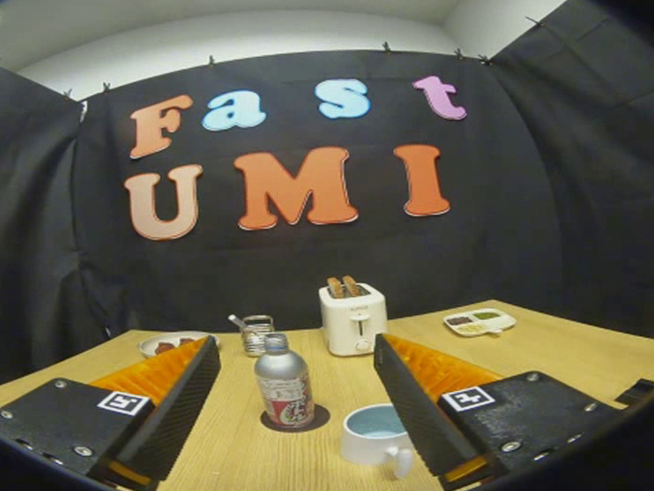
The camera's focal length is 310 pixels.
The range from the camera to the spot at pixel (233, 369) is 60.3 cm.
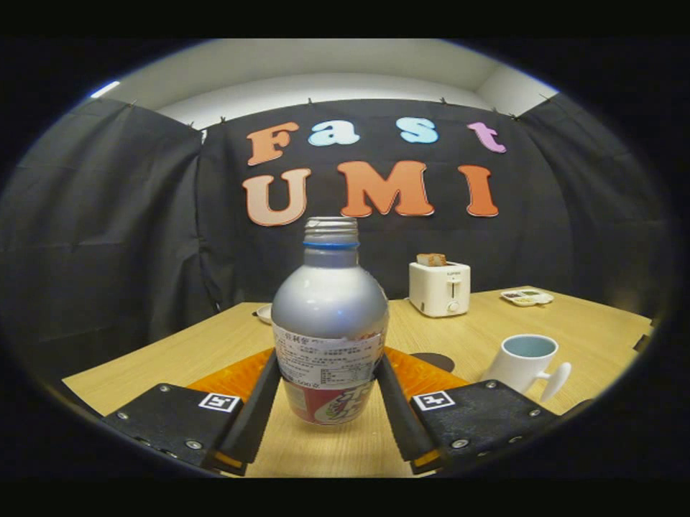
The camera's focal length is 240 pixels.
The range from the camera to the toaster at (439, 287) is 56.3 cm.
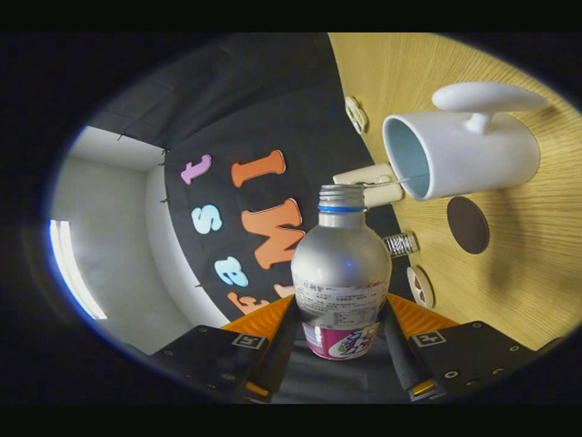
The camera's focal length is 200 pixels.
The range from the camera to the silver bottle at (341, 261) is 9.6 cm.
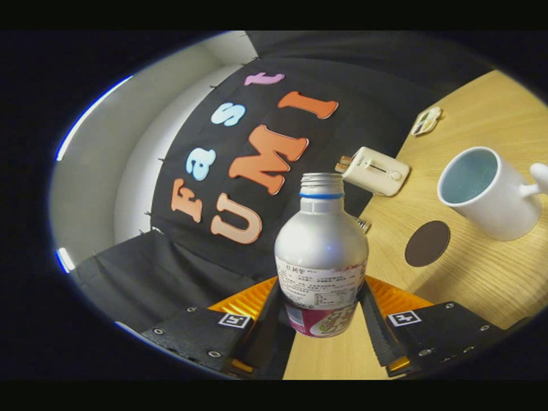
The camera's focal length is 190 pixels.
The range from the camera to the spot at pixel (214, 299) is 95.6 cm.
